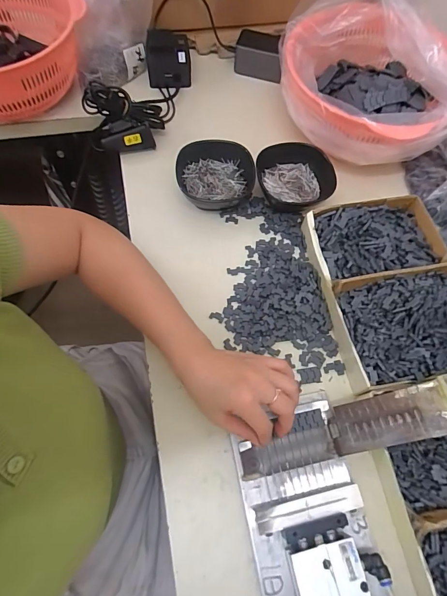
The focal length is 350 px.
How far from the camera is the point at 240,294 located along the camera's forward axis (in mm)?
457

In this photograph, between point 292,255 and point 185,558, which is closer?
point 185,558

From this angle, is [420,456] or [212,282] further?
[212,282]

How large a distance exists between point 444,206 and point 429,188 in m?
0.04

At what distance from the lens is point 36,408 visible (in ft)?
0.92

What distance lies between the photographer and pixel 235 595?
33.4 cm

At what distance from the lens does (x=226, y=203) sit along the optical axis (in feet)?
1.53

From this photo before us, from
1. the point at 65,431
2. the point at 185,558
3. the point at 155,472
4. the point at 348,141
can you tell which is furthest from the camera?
the point at 155,472

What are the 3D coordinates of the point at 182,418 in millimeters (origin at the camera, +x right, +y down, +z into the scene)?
(-47, 136, 396)

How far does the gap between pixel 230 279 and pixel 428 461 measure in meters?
0.30

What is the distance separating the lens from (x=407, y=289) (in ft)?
1.37

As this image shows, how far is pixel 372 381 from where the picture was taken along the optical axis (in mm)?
387

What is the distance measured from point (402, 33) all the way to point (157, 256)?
48.3cm

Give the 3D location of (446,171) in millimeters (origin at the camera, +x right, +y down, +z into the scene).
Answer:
(328, -186, 517)

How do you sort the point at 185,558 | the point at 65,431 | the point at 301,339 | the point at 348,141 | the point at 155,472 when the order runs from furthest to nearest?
the point at 155,472, the point at 348,141, the point at 301,339, the point at 185,558, the point at 65,431

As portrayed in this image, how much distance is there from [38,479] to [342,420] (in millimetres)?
288

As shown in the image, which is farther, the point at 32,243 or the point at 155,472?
the point at 155,472

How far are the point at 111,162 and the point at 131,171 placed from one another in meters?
0.37

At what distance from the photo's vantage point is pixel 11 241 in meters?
0.30

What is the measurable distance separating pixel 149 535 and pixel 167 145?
22.63 inches

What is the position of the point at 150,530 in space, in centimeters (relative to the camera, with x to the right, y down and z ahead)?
(-10.2, 32.6, 49.3)

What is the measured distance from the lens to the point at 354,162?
1.703 feet

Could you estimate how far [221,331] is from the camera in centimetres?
43.9
